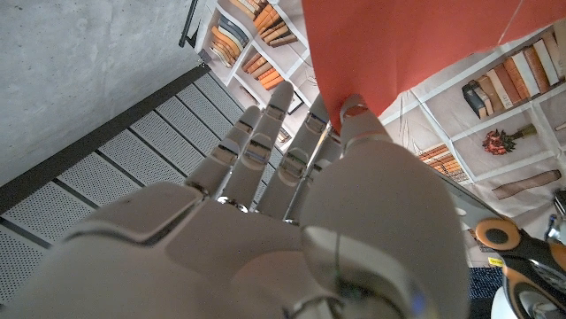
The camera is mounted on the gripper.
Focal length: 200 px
### Which of the two, point (144, 64) or point (477, 82), is further from the camera?
Point (144, 64).

### Which is more close to camera, point (158, 81) or point (241, 94)?
Point (241, 94).

### How much farther away does point (181, 83) sit than point (60, 82)? Roughly is fine. Write numbers in words.
Eighty-three centimetres.

### If I'm looking through this camera, how far away is point (298, 74)? Roughly is fine. Write numbers in words.
Seventy-three centimetres.

### Next, the distance between point (241, 94) and point (298, 74). Roughly is fine. Write numbers in words.
Twenty-nine centimetres.

